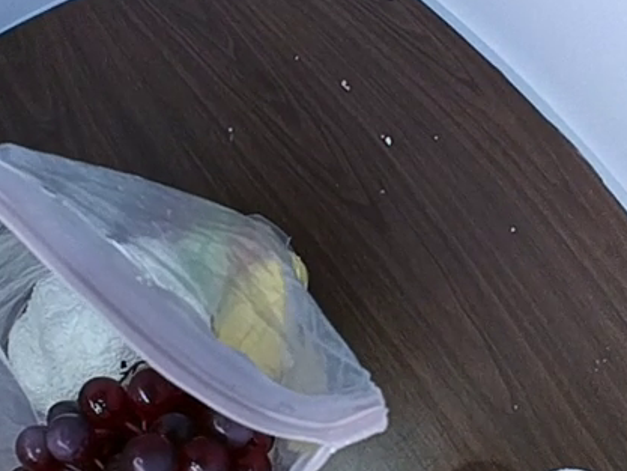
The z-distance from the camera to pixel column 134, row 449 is 6.2 inches.
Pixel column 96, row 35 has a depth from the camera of 19.0 inches.
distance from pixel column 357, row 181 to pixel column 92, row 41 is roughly 12.5 inches
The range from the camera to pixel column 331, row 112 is 18.3 inches.
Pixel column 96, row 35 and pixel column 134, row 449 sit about 18.3 inches from each other.
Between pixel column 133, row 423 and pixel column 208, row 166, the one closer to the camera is pixel column 133, row 423.
